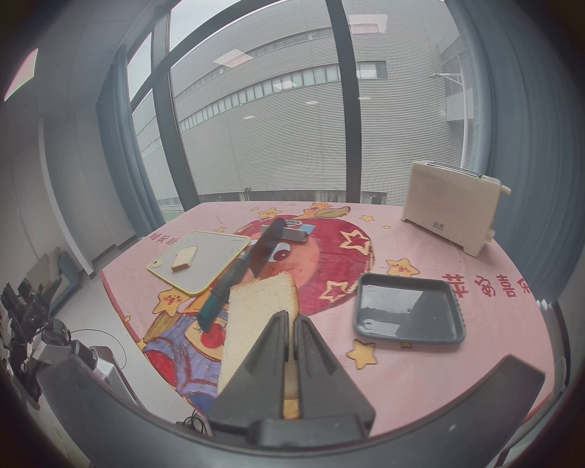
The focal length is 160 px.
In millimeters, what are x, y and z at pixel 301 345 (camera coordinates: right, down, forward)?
(5, 51, 64)

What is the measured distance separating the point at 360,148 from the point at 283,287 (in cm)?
77.2

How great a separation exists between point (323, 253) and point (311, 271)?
0.185 feet

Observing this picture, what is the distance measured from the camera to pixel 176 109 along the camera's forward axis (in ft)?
3.265

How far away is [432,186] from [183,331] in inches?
21.78

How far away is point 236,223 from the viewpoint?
0.498 meters

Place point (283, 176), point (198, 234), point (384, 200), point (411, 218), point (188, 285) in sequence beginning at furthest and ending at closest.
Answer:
point (283, 176), point (384, 200), point (198, 234), point (411, 218), point (188, 285)

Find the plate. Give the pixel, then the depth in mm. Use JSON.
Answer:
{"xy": [407, 308], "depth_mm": 179}

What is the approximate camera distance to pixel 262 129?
2.917 feet

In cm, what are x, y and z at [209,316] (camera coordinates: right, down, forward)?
(-9.5, 9.6, 16.2)

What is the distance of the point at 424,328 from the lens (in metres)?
0.147

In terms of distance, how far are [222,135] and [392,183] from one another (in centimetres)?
116.6

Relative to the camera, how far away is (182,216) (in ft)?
2.141

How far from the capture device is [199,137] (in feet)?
3.533

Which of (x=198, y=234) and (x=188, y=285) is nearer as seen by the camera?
(x=188, y=285)

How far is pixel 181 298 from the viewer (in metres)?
0.249

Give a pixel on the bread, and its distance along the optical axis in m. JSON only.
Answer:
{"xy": [259, 317], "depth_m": 0.091}

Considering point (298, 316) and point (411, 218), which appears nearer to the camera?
point (298, 316)

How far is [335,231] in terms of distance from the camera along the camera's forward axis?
0.383 meters
